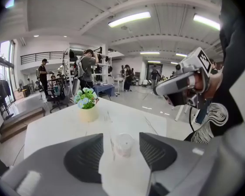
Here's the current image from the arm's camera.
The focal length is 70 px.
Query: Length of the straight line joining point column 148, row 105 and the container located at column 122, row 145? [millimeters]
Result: 2373 mm
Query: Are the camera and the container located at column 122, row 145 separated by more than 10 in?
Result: no
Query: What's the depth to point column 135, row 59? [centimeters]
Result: 528.0 cm
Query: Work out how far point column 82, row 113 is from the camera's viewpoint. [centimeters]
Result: 32.4 cm
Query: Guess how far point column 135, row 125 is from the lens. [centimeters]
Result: 33.8 cm
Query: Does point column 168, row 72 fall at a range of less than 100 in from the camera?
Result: no
